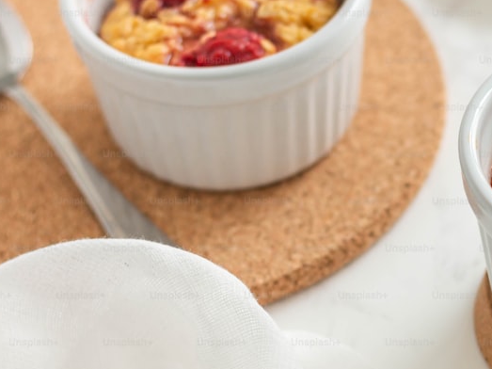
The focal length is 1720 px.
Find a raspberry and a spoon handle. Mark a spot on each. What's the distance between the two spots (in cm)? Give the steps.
Raspberry: at (226, 49), depth ≈ 52.6 cm
Spoon handle: at (90, 179), depth ≈ 54.5 cm
Offset across the image ≈ 6.1 cm
Depth offset = 54.5 - 52.6 = 1.9 cm
Total distance = √(offset across the image² + depth offset²) = √(6.1² + 1.9²) = 6.4 cm
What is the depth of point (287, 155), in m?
0.546
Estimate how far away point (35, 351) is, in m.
0.463
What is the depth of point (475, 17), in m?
0.613
